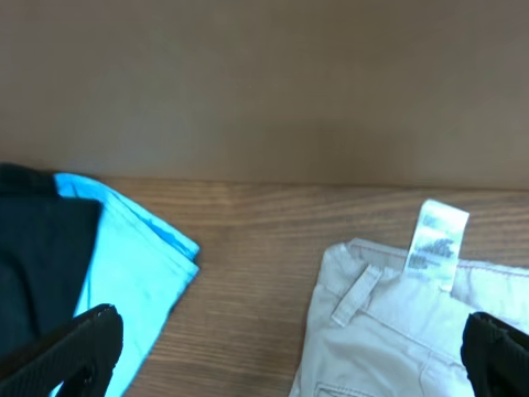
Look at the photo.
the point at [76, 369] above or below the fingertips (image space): below
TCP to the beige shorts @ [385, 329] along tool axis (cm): 11.1
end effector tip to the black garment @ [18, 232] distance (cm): 36.3
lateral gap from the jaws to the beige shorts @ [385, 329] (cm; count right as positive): 6.3
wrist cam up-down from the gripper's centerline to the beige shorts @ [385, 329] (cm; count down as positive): 11.6
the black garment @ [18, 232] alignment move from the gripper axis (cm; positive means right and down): -26.7, 10.7
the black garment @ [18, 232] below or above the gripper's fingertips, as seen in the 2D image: above
